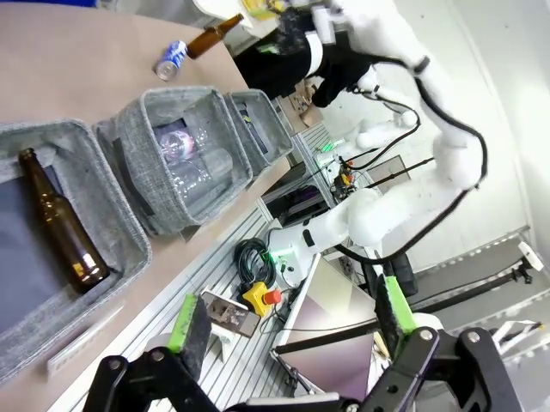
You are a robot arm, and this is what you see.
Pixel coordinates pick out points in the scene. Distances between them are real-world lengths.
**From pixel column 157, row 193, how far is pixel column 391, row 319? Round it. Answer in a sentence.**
The real-world distance between pixel column 157, row 193 and pixel column 391, row 319 is approximately 39 centimetres.

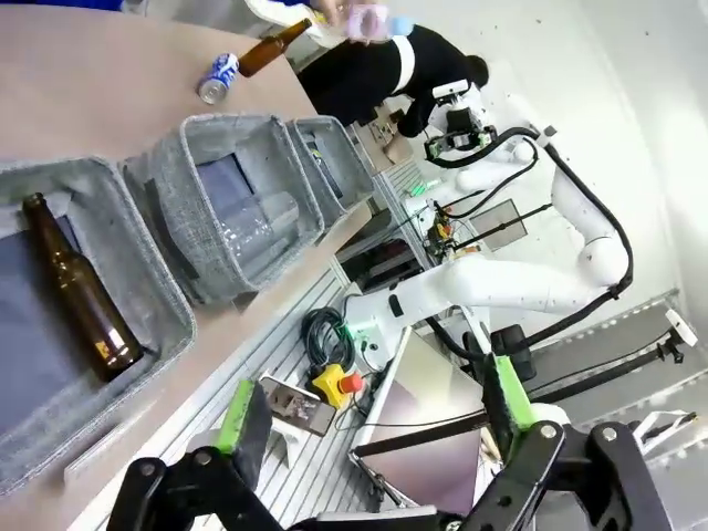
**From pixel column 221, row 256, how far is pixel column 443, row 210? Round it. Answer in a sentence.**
The real-world distance between pixel column 221, row 256 and pixel column 443, row 210 is approximately 209 centimetres.

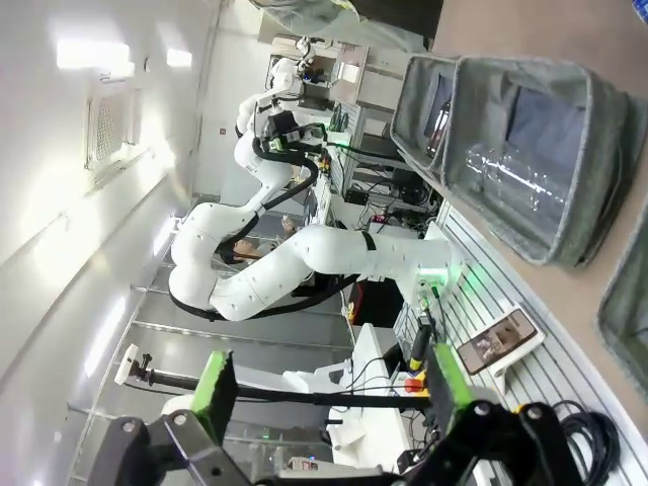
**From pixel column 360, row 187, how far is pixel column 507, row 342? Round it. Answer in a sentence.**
The real-world distance between pixel column 360, row 187 and pixel column 507, row 342 is approximately 199 centimetres.

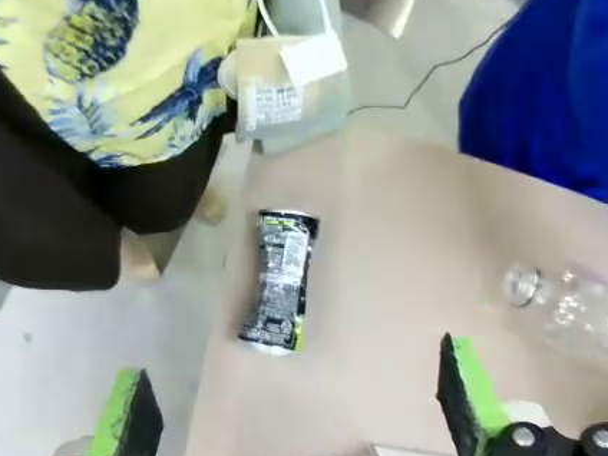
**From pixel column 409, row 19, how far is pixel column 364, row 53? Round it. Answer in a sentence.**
The real-world distance between pixel column 409, row 19 and pixel column 364, row 53 is approximately 21 centimetres.

